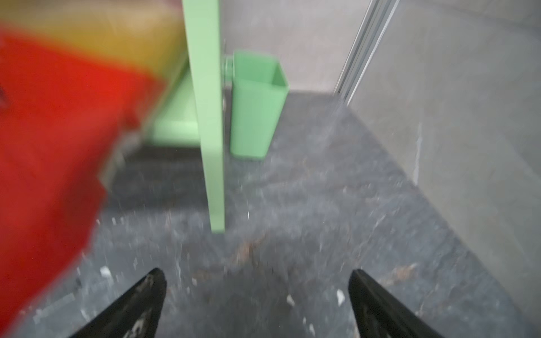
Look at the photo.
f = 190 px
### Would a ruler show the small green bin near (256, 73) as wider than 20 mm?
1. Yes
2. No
1

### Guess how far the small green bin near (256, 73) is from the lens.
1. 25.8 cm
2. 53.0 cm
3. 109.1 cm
1

